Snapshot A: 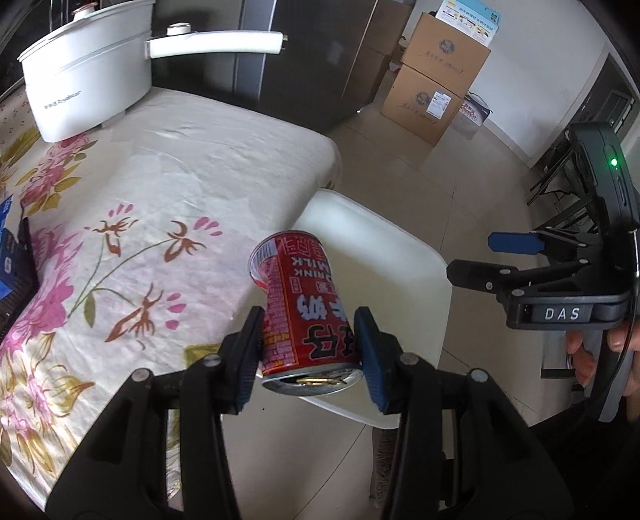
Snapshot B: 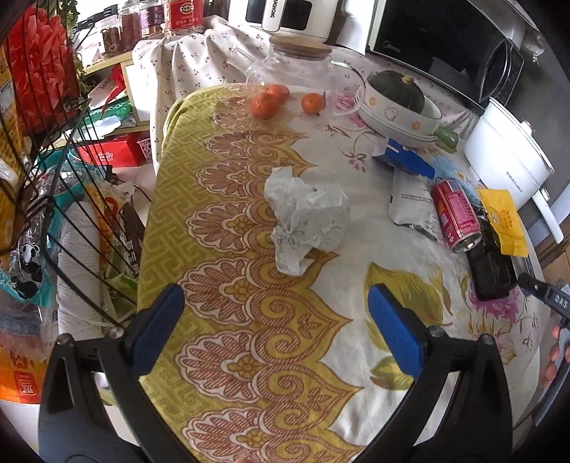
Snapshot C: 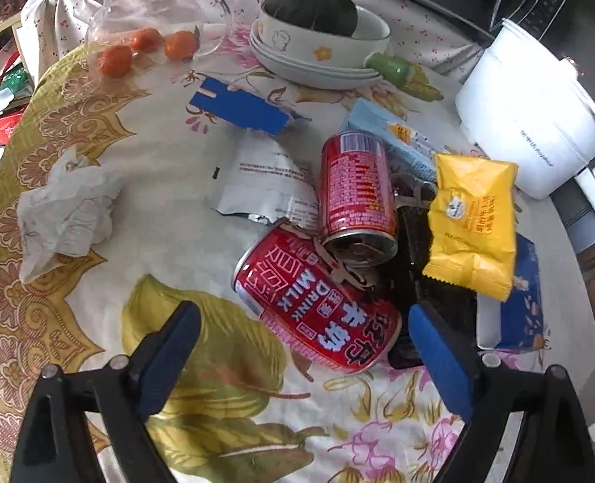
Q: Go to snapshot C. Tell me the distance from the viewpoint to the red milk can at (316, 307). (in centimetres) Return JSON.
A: {"result_cm": 12.4}
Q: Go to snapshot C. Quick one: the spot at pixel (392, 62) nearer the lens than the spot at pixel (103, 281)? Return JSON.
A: {"result": false}
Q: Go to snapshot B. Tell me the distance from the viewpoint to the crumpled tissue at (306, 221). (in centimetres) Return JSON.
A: {"result_cm": 15.3}
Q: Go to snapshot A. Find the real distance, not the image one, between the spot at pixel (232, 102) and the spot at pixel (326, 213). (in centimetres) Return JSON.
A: {"result_cm": 32.4}
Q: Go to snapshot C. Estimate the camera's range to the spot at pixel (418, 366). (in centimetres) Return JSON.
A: {"result_cm": 16.7}
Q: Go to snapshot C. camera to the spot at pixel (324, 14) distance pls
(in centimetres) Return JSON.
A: {"result_cm": 19.8}
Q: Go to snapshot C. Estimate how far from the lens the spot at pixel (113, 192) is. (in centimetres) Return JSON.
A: {"result_cm": 15.3}
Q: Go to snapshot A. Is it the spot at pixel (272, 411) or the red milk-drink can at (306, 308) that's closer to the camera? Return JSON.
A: {"result": "red milk-drink can at (306, 308)"}
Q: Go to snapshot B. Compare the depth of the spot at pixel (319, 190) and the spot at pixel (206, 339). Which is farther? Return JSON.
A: {"result": "spot at pixel (319, 190)"}
